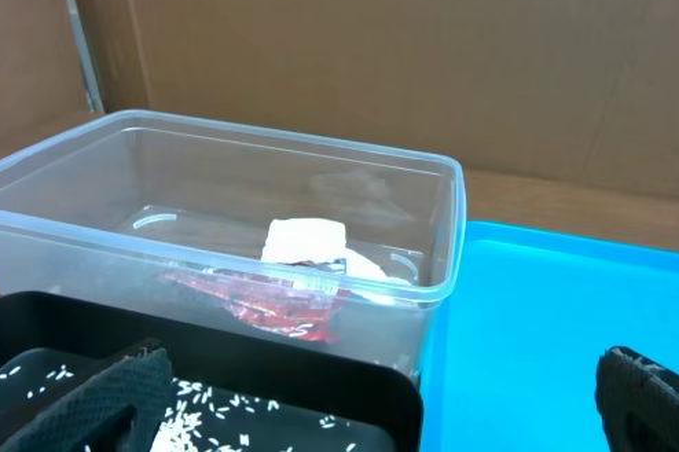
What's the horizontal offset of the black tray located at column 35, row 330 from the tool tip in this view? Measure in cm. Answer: left: 22.8 centimeters
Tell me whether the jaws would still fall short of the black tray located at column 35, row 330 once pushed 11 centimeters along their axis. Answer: yes
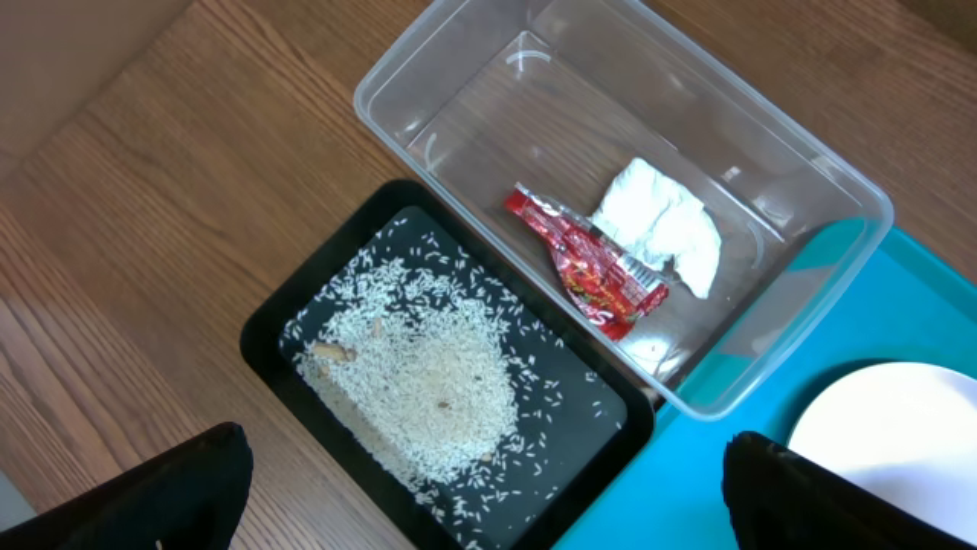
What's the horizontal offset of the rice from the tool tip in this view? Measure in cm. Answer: left: 5.7 centimeters
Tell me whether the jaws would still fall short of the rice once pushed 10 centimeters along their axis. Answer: yes
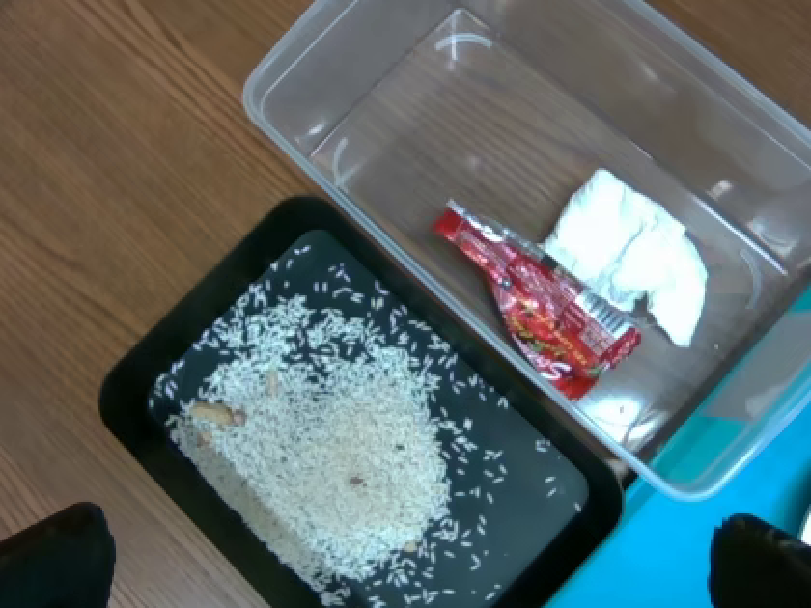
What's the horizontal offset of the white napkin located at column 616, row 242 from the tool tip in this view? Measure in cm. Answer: right: 11.9 centimeters
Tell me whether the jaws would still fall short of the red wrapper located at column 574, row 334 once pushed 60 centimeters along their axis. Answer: no
